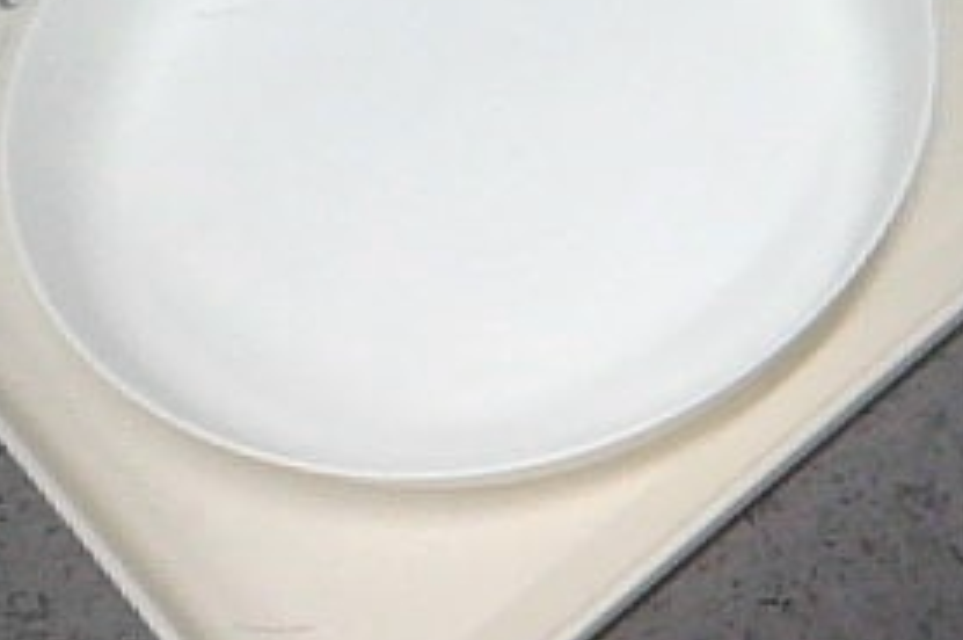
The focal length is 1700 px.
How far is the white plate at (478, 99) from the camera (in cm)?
33.7
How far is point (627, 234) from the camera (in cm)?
33.2
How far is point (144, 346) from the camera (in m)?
0.327
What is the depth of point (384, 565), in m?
0.309
